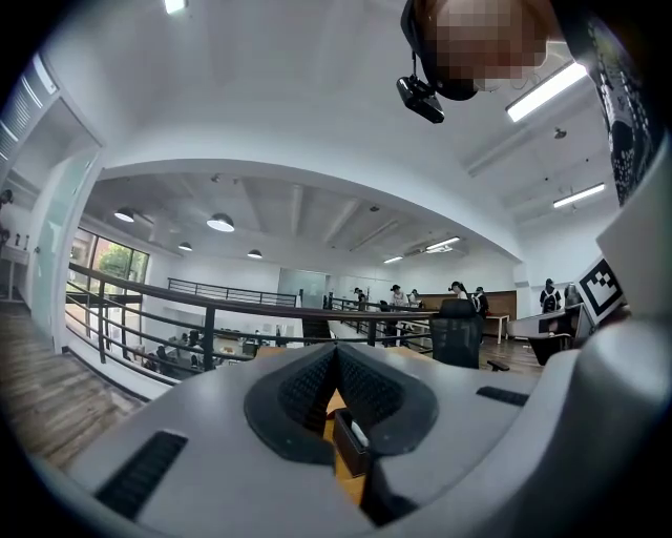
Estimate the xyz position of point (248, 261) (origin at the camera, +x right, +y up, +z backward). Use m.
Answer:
(-3.465, 0.264, -5.906)

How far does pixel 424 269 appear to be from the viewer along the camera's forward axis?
5699 mm

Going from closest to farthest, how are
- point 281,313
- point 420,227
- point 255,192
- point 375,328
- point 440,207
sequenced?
point 281,313
point 375,328
point 440,207
point 255,192
point 420,227

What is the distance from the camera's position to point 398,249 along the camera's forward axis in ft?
19.865

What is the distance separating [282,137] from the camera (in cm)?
124.1

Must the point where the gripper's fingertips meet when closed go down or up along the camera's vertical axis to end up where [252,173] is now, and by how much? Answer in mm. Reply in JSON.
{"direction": "up", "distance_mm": 921}

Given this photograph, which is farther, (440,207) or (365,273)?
(365,273)

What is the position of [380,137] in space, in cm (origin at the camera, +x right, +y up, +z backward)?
(58.0, 165.2, -162.8)

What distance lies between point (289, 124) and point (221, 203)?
4092 mm

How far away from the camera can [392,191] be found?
146.3 cm

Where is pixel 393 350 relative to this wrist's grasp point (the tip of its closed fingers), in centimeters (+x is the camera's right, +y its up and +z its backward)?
(39.6, -51.9, -87.6)

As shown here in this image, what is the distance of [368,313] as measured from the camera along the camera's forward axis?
1288mm

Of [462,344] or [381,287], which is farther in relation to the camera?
[381,287]

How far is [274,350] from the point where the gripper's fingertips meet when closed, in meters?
0.896

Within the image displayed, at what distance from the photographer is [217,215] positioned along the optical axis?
7.846 ft

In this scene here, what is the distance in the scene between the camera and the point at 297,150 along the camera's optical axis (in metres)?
1.249

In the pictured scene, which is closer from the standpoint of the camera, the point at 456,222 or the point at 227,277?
the point at 456,222

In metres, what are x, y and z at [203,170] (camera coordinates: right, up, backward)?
(-1.251, 0.925, -1.108)

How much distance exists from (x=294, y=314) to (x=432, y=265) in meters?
5.935

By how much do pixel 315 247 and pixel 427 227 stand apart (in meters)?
4.257

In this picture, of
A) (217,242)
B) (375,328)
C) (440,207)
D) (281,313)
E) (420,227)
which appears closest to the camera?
(281,313)

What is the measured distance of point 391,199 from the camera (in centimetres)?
151.4

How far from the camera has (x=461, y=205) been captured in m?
1.879

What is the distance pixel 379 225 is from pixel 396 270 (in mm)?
2811

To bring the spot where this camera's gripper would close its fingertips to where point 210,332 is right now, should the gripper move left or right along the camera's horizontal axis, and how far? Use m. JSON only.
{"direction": "left", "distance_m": 0.886}

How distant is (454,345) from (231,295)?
6.844 meters

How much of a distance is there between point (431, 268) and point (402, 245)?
1405mm
